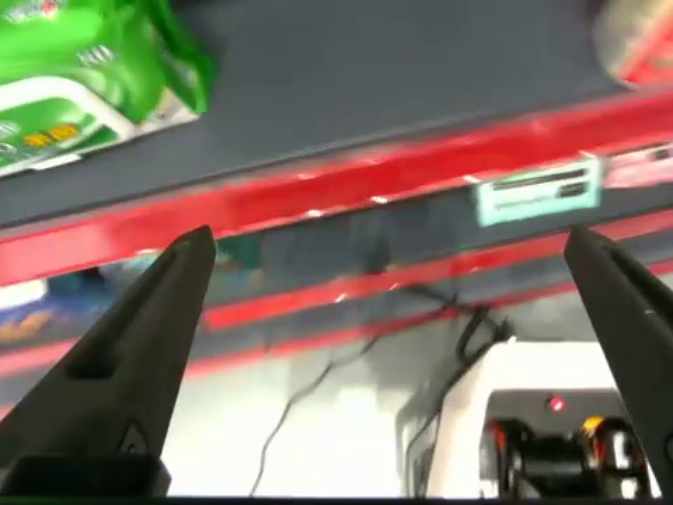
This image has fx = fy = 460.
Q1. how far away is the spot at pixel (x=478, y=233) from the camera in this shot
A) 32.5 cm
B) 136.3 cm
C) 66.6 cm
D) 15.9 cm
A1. C

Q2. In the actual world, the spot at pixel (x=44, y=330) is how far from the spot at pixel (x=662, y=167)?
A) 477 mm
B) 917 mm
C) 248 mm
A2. B

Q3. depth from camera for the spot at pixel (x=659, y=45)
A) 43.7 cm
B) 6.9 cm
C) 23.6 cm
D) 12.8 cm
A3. C

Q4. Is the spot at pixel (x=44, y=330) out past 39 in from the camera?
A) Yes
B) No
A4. B

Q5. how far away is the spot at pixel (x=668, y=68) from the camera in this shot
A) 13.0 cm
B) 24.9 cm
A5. B

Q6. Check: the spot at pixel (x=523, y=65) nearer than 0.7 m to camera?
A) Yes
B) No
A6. A

